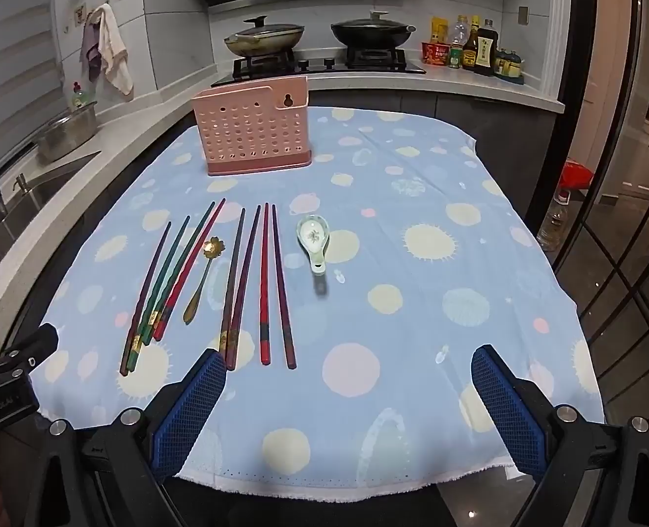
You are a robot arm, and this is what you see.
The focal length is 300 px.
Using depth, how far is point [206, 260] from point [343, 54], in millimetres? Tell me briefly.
roughly 1320 mm
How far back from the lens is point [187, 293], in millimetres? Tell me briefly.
About 305 mm.
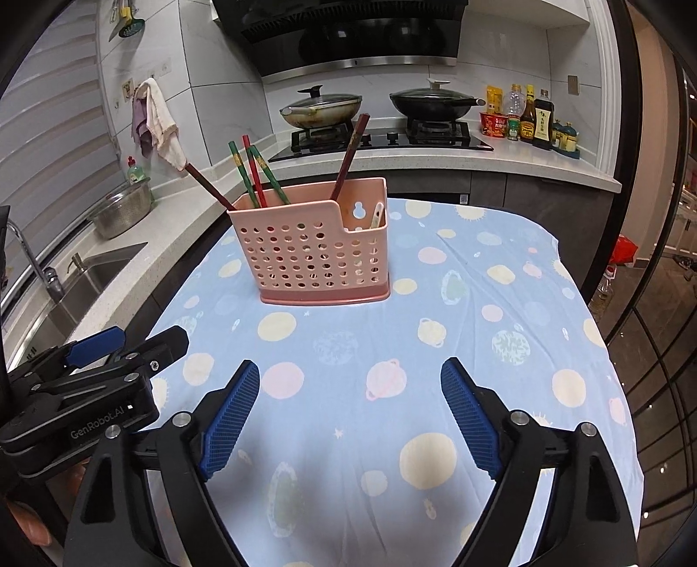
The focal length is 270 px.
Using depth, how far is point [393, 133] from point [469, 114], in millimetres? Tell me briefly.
roughly 579 mm
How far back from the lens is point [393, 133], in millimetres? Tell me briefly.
About 749 mm.
